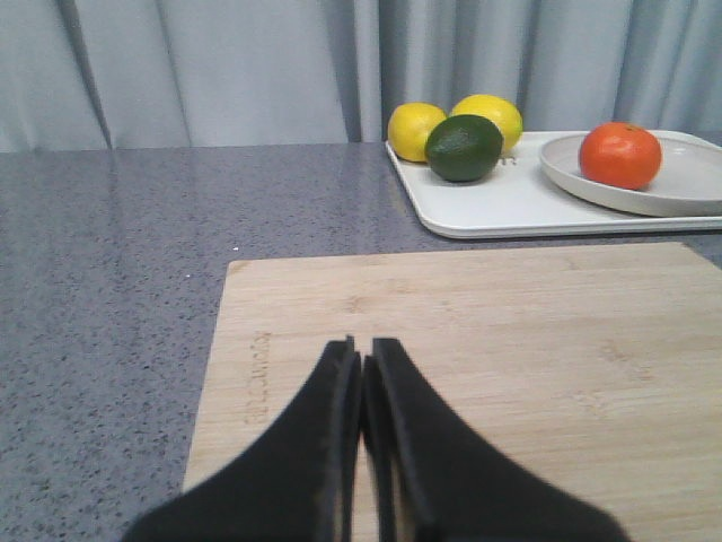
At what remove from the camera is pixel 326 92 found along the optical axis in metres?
0.660

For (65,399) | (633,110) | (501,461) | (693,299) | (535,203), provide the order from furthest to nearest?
(633,110) > (535,203) > (693,299) > (65,399) > (501,461)

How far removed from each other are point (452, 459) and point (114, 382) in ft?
0.869

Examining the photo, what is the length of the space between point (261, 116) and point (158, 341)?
1.302 ft

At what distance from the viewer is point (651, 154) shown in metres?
0.503

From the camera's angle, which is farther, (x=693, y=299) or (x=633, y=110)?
(x=633, y=110)

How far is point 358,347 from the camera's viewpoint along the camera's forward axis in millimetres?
295

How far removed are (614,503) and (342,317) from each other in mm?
162

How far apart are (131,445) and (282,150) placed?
17.84 inches

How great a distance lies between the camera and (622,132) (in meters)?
0.510

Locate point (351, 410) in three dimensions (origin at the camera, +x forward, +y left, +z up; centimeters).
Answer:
(9.9, 0.2, -2.9)

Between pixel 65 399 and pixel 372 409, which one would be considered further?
pixel 65 399

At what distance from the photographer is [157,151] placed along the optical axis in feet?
2.124

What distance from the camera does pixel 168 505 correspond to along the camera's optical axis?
0.062 m

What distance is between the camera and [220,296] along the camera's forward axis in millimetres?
369

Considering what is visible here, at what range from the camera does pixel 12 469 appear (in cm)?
24.1

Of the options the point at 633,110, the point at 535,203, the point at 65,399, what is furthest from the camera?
the point at 633,110

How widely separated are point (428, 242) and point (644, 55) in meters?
0.475

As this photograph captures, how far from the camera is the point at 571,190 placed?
50.8 centimetres

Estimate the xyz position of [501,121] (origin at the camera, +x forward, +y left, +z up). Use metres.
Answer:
(0.594, -0.149, 0.133)

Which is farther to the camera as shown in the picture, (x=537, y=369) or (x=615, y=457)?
(x=537, y=369)

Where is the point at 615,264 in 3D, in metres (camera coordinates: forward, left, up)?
(0.381, -0.174, -0.013)

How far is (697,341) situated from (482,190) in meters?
0.269
